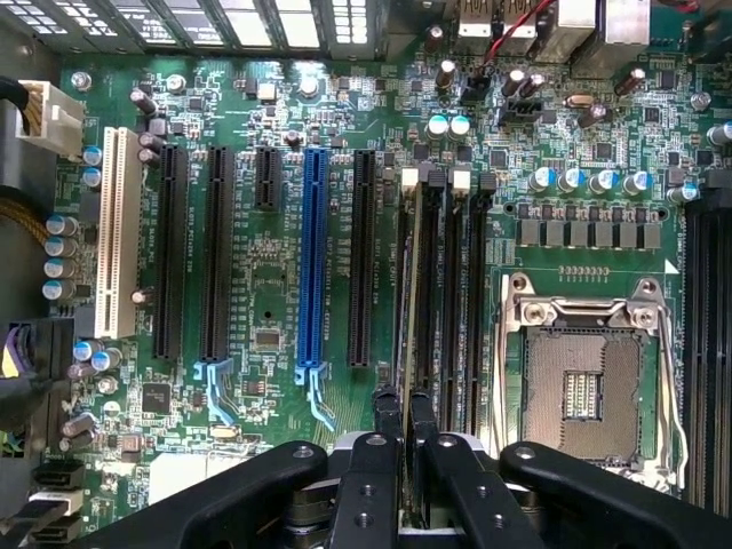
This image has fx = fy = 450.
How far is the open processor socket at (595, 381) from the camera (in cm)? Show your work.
Physical size ≈ 7.9 cm
Edges: (491, 377), (673, 385)
Size in the image = √((673 - 491)² + (385 - 377)²) = 182 px
Depth = focal length × physical size / size in the image = 450 × 7.9 / 182 = 19.5 cm
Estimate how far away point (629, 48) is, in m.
0.170
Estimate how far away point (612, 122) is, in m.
0.194
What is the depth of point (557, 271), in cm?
19.2
